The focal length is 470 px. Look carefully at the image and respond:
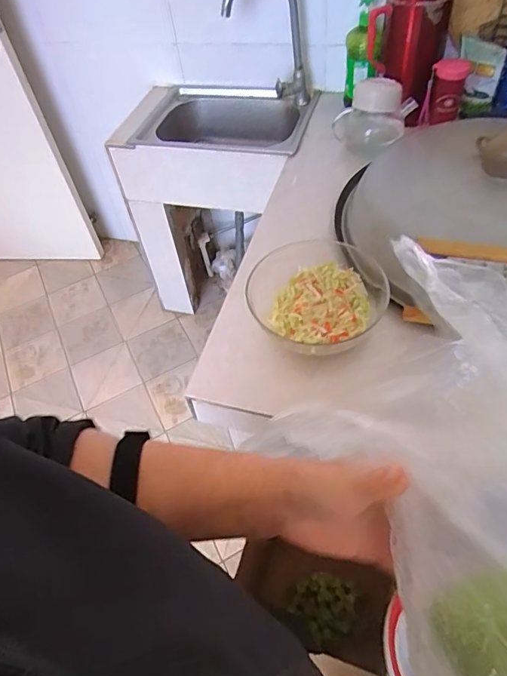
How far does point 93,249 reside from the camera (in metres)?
2.026

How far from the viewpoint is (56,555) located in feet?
0.644

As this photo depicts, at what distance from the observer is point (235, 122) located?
128.3 cm

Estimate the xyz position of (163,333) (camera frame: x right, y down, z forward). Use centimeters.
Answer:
(-32.4, -2.2, 169.6)

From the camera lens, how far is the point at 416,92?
1.102 meters

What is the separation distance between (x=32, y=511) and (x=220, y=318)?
642 mm

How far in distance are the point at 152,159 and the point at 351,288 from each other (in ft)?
2.397

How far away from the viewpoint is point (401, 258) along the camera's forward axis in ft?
1.264

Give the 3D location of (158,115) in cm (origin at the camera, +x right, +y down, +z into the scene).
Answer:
(-25.2, -59.1, 120.2)

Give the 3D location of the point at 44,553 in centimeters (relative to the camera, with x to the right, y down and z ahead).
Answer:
(-8.3, 8.4, 19.5)

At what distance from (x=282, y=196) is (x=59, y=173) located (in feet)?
3.705

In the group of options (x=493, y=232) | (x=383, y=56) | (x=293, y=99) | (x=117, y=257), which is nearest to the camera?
(x=493, y=232)

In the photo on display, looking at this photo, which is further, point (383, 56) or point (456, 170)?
point (383, 56)

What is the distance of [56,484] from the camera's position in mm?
219

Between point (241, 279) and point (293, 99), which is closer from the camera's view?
point (241, 279)

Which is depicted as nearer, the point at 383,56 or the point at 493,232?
the point at 493,232

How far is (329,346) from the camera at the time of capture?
0.700 metres

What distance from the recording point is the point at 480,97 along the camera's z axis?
1.116 meters

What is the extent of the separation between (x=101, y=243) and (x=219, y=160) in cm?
94.4

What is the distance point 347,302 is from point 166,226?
0.837m

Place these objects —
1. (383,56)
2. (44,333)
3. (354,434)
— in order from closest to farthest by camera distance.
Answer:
(354,434), (383,56), (44,333)

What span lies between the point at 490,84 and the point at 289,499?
1.174 meters

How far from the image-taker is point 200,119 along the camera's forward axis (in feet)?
4.170
